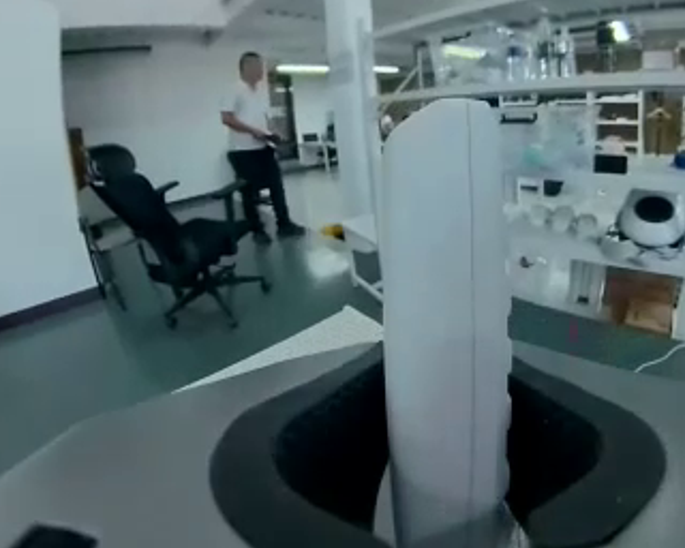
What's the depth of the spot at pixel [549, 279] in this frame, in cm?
196.4 cm.
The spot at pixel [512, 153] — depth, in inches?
50.6 in.
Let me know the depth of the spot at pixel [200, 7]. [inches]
126.5 in.
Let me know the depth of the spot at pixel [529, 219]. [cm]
179.4 cm.
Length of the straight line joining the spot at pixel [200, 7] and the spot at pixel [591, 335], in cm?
515.6 cm.
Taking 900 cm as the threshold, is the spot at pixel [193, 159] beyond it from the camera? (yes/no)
No.
